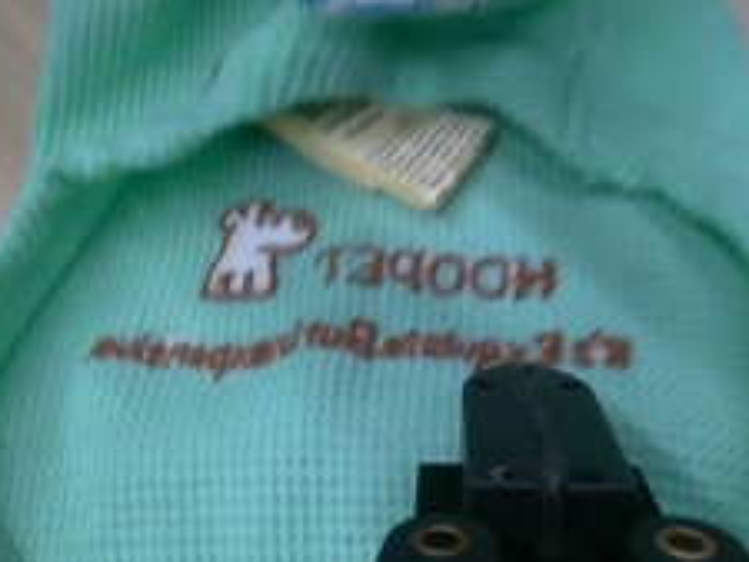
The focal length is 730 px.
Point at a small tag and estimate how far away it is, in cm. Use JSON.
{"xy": [404, 151], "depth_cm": 14.1}
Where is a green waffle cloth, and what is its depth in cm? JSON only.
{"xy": [218, 327], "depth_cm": 11.5}
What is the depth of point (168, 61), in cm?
15.6
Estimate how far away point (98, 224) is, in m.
0.140
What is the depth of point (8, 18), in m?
0.188
